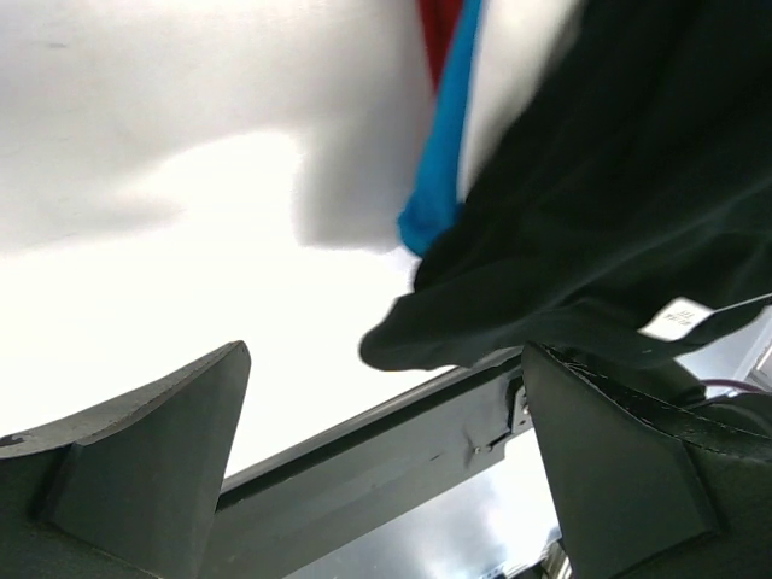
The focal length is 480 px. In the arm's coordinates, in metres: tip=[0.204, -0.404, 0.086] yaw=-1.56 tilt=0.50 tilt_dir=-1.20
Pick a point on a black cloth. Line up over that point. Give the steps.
Black cloth: at (620, 202)
Spot straight below the gripper: (296, 242)
Offset right in the image: about 0.062 m
Offset up in the image: about 0.050 m
Image right, in the arm's axes = (cos(yaw), sin(yaw)) = (cos(-1.56), sin(-1.56)) = (0.011, -1.000)
Image up, in the arm's axes = (-sin(yaw), cos(yaw)) = (1.000, 0.011)
Move = offset right * image right + offset up * image up = 0.062 * (0.011, -1.000) + 0.050 * (1.000, 0.011) = (0.051, -0.061) m
Target = tip + move = (0.204, -0.404) + (0.051, -0.061) = (0.255, -0.465) m
Distance to move = sqrt(0.051^2 + (-0.061)^2) = 0.080 m
Lined up before moving (within 0.02 m)? 0.080 >= 0.02, so no
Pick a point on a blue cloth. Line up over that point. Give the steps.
Blue cloth: at (430, 214)
Spot straight below the gripper: (296, 242)
Offset right in the image: about 0.041 m
Offset up in the image: about 0.022 m
Image right, in the arm's axes = (cos(yaw), sin(yaw)) = (cos(-1.56), sin(-1.56)) = (0.011, -1.000)
Image up, in the arm's axes = (-sin(yaw), cos(yaw)) = (1.000, 0.011)
Move = offset right * image right + offset up * image up = 0.041 * (0.011, -1.000) + 0.022 * (1.000, 0.011) = (0.022, -0.041) m
Target = tip + move = (0.204, -0.404) + (0.022, -0.041) = (0.226, -0.445) m
Distance to move = sqrt(0.022^2 + (-0.041)^2) = 0.047 m
Lined up before moving (within 0.02 m)? 0.047 >= 0.02, so no
